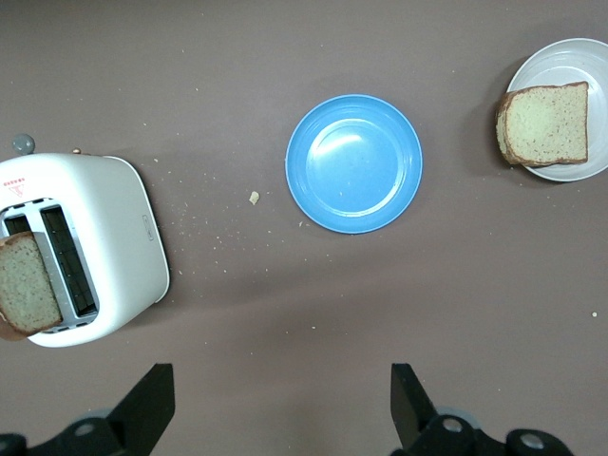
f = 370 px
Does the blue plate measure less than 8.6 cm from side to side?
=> no
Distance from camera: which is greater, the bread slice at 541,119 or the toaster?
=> the bread slice
